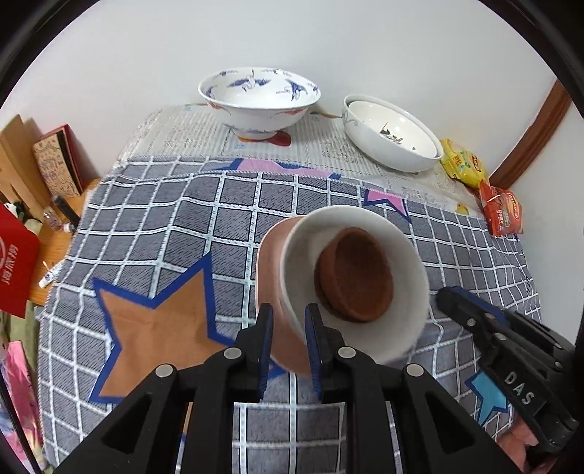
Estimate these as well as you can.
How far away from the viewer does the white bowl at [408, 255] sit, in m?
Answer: 0.17 metres, roughly.
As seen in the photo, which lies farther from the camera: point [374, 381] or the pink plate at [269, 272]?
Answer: The pink plate at [269, 272] is further.
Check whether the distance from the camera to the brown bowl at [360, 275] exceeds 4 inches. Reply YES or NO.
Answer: YES
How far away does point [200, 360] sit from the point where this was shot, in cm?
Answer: Depth: 16 centimetres.
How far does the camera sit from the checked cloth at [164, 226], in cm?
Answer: Maybe 20 centimetres.
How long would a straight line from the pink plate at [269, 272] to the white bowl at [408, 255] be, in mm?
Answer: ~115 millimetres
